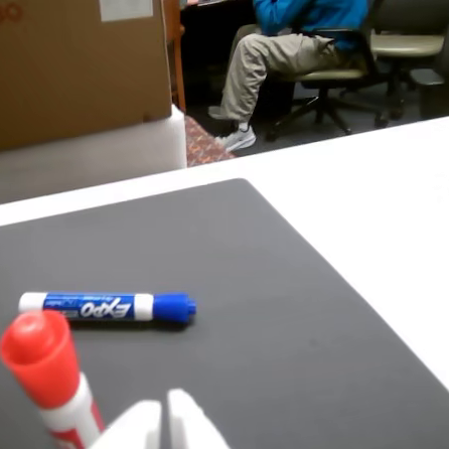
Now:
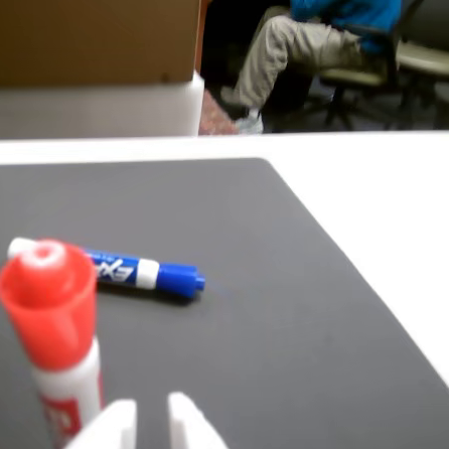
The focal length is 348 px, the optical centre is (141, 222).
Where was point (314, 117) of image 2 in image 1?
[304, 118]
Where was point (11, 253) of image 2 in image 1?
[20, 307]
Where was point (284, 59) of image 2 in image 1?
[263, 73]
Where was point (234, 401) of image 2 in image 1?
[234, 413]
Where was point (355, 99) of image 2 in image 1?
[341, 94]
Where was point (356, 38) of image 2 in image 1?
[329, 41]
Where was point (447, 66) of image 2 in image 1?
[425, 49]
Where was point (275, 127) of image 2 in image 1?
[267, 134]
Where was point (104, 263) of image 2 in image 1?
[104, 303]
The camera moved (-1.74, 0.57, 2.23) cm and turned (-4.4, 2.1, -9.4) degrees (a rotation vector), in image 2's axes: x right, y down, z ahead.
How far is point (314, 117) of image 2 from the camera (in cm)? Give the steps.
Match in image 1: (304, 118)
Lens distortion: small
Without the rotation = (304, 118) rotated by (4.4, -2.1, 9.4) degrees = (309, 118)
Disparity in x = 309 - 314 = -5 px, too small to triangulate
Depth by eye: about 176.2 cm
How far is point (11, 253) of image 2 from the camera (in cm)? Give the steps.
Match in image 1: (20, 307)
Lens distortion: small
Without the rotation = (20, 307) rotated by (4.4, -2.1, 9.4) degrees = (-3, 258)
Disparity in x = -3 - 11 = -14 px
Pixels from centre = -3 - 141 = -144 px
Depth = (focal length * move right - pixels from centre * move ahead) / disparity = (348 * (-1.74) - (-144) * 2.23) / (-14) = (-605.52 - (-321.12)) / (-14) = -284.4 / (-14) = 20.3 cm
